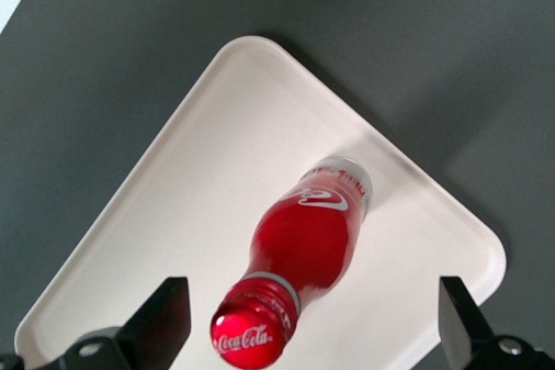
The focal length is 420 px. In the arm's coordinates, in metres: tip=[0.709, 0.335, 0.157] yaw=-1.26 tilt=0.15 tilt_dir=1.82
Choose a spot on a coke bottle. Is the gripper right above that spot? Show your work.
Coke bottle: at (310, 243)
Where the gripper would land: (328, 245)
Offset right in the image ≈ -0.007 m
Offset up in the image ≈ 0.002 m
Image right, in the arm's axes = (cos(yaw), sin(yaw)) = (cos(-1.26), sin(-1.26)) = (0.306, -0.952)
Image up, in the arm's axes = (-sin(yaw), cos(yaw)) = (0.952, 0.306)
Move = offset right × image right + offset up × image up = -0.007 × (0.306, -0.952) + 0.002 × (0.952, 0.306) = (0.000, 0.007) m
Goal = tip + move = (0.709, 0.335) + (0.000, 0.007) = (0.709, 0.342) m
Distance to move = √(0.000² + 0.007²) = 0.007 m
Lined up (within 0.02 m)? 0.007 < 0.02, so yes
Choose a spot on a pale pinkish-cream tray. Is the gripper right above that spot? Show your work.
Pale pinkish-cream tray: at (177, 204)
Where the gripper would land: (328, 245)
Offset right in the image ≈ -0.144 m
Offset up in the image ≈ -0.018 m (measured in the arm's xy plane; from this camera angle, the point appears above the landing spot)
Image right, in the arm's axes = (cos(yaw), sin(yaw)) = (cos(-1.26), sin(-1.26)) = (0.306, -0.952)
Image up, in the arm's axes = (-sin(yaw), cos(yaw)) = (0.952, 0.306)
Move = offset right × image right + offset up × image up = -0.144 × (0.306, -0.952) + (-0.018) × (0.952, 0.306) = (-0.061, 0.132) m
Goal = tip + move = (0.709, 0.335) + (-0.061, 0.132) = (0.648, 0.467) m
Distance to move = √((-0.061)² + 0.132²) = 0.145 m
Lined up (within 0.02 m)? 0.145 ≥ 0.02, so no
